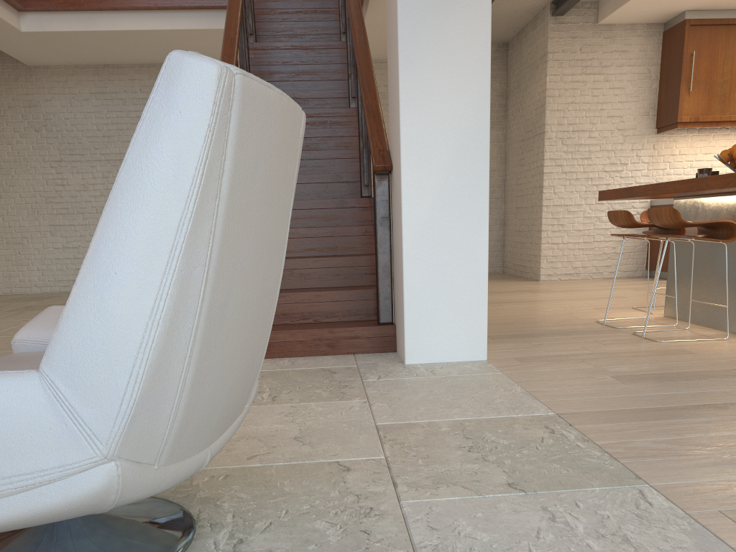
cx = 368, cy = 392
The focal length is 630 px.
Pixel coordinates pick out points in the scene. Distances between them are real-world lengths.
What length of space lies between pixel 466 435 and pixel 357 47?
10.7 ft

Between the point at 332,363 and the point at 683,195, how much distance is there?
8.88 feet

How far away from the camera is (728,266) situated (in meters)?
3.88

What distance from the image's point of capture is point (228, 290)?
3.73 feet

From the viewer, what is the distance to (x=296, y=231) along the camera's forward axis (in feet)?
13.8

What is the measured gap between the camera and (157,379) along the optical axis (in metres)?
1.04

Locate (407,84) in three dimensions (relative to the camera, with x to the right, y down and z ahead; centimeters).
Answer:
(19, -148, 301)

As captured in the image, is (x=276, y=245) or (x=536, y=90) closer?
(x=276, y=245)

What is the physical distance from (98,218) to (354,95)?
4920 millimetres

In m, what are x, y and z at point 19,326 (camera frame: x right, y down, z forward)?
(-2.99, -0.57, 5.38)

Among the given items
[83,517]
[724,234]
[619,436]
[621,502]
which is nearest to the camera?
[83,517]

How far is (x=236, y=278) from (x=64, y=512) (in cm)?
50

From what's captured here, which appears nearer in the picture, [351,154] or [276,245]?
[276,245]

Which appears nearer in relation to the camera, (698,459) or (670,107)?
(698,459)

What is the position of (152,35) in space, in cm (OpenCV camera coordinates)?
(-240, -397, 696)

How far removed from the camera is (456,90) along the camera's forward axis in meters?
3.03

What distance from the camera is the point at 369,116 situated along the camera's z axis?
12.1 feet

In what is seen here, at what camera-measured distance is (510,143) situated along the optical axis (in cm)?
848

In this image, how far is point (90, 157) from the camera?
8320 mm

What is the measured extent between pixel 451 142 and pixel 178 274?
8.02ft

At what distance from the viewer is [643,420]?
2290 mm

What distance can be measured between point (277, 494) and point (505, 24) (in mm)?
7773

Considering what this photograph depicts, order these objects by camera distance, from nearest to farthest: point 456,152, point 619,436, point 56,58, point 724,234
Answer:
point 619,436, point 456,152, point 724,234, point 56,58
